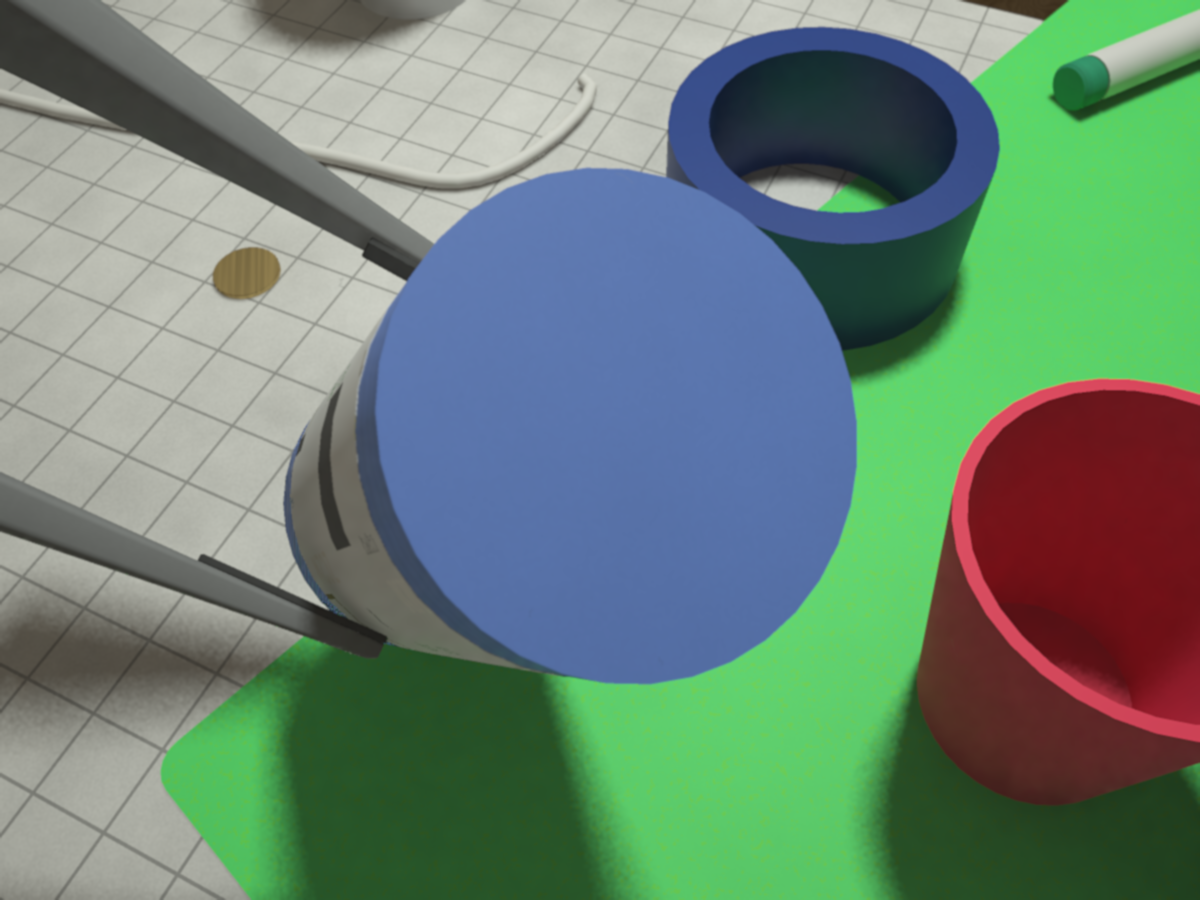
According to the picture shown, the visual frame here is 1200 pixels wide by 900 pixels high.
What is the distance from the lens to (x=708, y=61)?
34.4 centimetres

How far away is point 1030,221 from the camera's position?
36.7cm

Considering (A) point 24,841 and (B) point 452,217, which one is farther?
(B) point 452,217

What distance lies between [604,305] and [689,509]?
0.092 ft

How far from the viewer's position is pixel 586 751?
0.27 m

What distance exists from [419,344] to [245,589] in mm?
83

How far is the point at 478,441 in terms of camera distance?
0.12m

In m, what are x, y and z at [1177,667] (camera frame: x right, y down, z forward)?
(0.137, 0.052, 0.250)

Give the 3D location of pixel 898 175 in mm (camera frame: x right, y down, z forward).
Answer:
(104, -96, 368)

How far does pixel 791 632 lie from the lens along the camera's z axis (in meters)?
0.28

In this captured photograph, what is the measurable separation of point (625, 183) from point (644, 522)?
4.4 centimetres

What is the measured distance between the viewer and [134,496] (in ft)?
1.02

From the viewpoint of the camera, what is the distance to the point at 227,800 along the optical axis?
0.857ft

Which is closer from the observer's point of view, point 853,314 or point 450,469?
point 450,469

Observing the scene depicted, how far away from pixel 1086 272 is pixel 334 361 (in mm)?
252

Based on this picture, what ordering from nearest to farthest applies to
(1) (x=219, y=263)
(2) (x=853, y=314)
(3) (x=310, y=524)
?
(3) (x=310, y=524)
(2) (x=853, y=314)
(1) (x=219, y=263)

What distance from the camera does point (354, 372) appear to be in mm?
145
